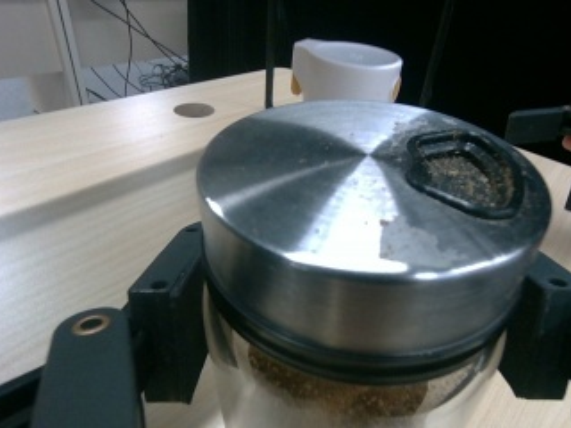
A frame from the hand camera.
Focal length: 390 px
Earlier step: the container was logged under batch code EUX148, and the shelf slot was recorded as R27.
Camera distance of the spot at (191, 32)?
Approximately 150.9cm
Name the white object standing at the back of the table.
A white mug
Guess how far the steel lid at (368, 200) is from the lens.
Approximately 6.8cm
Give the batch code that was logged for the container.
EUX148
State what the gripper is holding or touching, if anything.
The gripper is holding a glass jar with a shiny metal lid.
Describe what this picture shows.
A black gripper holds a glass jar of brown seasoning with a metal lid over a light wooden table, with a white mug and some cables in the background.
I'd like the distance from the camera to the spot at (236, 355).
Approximately 7.5cm
